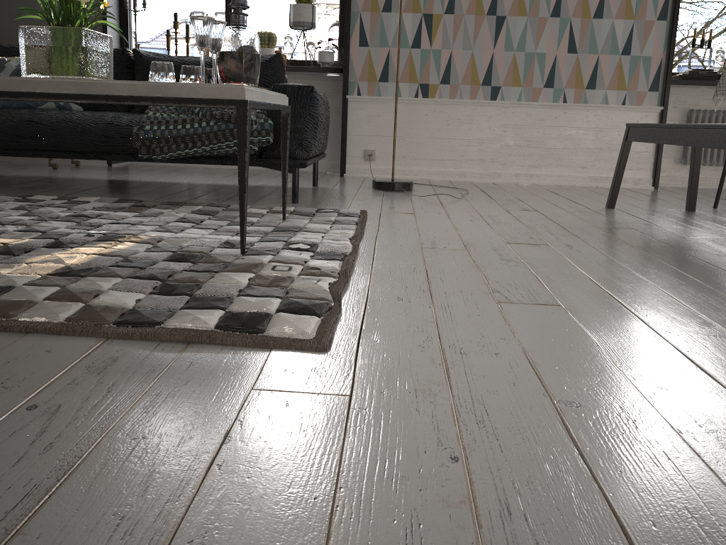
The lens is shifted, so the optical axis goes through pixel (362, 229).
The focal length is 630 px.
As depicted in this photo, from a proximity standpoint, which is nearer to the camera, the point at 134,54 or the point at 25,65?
the point at 25,65

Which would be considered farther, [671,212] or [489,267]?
[671,212]

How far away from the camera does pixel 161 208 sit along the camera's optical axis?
8.89ft

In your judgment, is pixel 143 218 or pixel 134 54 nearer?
pixel 143 218

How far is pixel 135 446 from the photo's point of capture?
31.6 inches

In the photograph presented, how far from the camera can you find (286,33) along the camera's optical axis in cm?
3458

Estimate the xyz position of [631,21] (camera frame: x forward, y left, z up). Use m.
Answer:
(4.46, -1.91, 1.48)

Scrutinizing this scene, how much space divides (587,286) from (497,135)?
3055mm

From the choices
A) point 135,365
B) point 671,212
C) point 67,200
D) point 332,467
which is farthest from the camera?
point 671,212

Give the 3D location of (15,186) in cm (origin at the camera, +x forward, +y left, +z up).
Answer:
(340, 188, 23)

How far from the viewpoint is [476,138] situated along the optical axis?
465 centimetres

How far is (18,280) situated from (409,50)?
3.60 metres

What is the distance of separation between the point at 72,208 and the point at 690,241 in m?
2.49

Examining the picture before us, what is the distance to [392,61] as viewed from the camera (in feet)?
15.1

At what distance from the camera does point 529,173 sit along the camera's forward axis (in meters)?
4.66

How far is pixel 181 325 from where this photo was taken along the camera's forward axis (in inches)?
47.5

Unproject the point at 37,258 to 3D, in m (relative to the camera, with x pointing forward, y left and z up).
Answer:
(1.69, 0.88, -0.08)

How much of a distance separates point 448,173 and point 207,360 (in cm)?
376

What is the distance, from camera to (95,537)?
630mm

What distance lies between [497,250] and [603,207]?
1.53 meters

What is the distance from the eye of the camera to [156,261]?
1.72 m

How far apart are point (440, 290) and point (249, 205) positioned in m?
1.48

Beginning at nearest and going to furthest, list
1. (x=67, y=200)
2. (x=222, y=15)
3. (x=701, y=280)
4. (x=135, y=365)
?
(x=135, y=365), (x=701, y=280), (x=67, y=200), (x=222, y=15)
